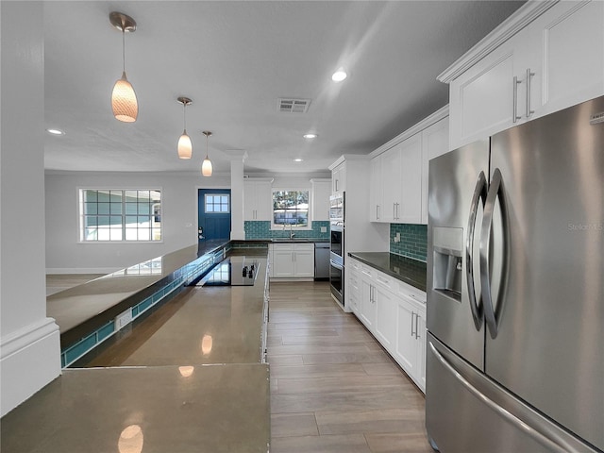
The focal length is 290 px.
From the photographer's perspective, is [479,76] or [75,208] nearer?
[479,76]

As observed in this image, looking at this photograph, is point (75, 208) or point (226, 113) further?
point (75, 208)

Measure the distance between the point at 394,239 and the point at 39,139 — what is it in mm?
3853

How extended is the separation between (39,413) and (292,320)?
338cm

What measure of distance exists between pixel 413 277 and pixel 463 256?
107cm

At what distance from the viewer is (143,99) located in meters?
2.50

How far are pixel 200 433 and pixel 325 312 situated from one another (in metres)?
3.79

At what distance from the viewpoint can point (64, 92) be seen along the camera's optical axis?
7.85 feet

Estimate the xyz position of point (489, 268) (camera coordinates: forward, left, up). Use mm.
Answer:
(1195, -780, -175)

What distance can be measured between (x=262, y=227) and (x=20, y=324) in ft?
20.3

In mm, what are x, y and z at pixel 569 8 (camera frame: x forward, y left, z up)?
(1054, -982, 802)

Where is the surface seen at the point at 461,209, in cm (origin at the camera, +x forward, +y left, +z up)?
(144, -80, 8)

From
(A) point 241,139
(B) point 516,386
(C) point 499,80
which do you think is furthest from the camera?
(A) point 241,139

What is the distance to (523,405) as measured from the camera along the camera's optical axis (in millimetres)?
1090

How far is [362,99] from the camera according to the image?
8.06 ft

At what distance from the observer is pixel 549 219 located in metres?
0.99

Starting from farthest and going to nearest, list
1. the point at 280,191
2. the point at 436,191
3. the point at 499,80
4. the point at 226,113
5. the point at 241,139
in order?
the point at 280,191 → the point at 241,139 → the point at 226,113 → the point at 436,191 → the point at 499,80

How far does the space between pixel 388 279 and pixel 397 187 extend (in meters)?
1.09

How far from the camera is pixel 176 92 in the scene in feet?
7.68

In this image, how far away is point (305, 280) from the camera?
20.7ft

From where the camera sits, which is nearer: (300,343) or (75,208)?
(300,343)

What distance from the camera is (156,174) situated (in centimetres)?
696

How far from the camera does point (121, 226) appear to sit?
707 centimetres
